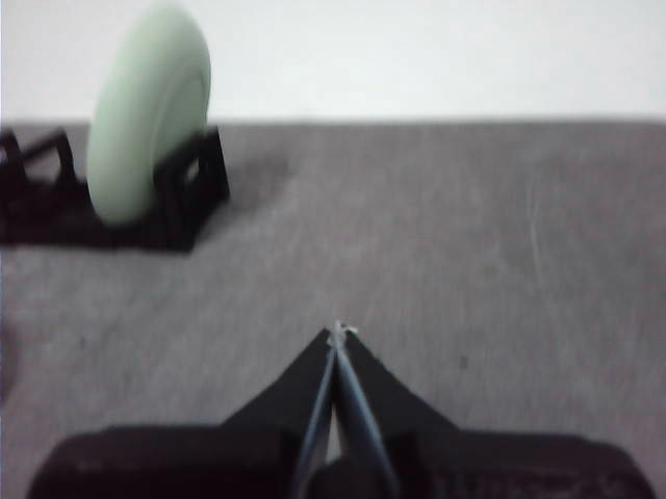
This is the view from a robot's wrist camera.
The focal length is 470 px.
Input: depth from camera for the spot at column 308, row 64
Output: 69.9 centimetres
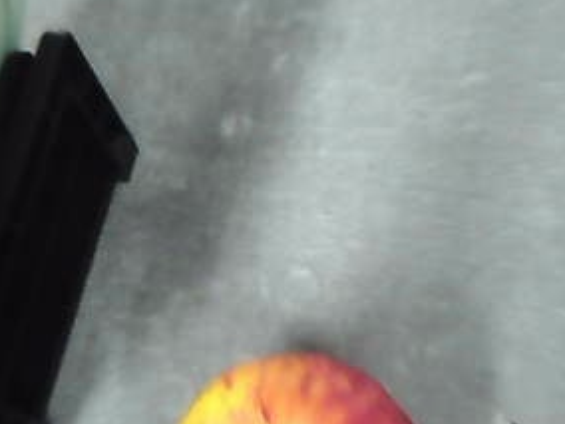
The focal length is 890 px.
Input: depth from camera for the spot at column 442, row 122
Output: 31.8 centimetres
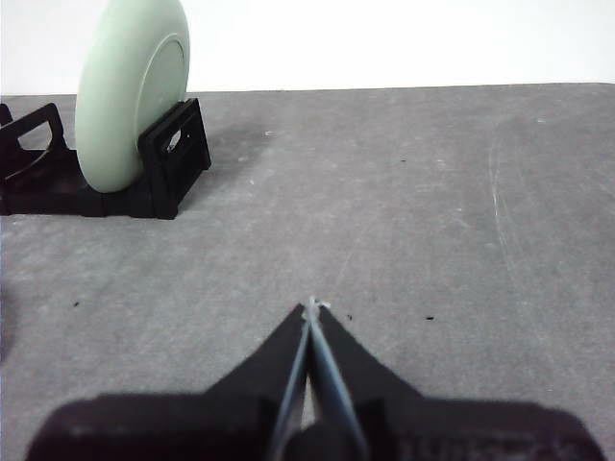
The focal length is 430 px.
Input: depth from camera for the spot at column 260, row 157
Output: 50.8 centimetres
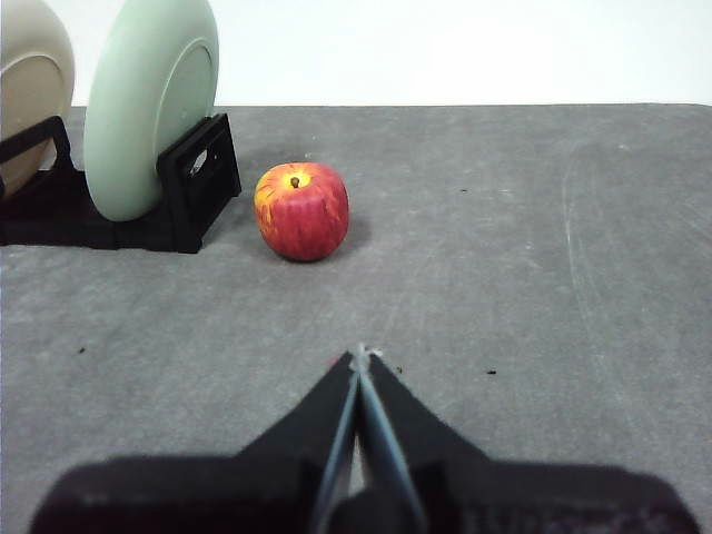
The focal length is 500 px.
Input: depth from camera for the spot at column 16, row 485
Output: 23.3 centimetres
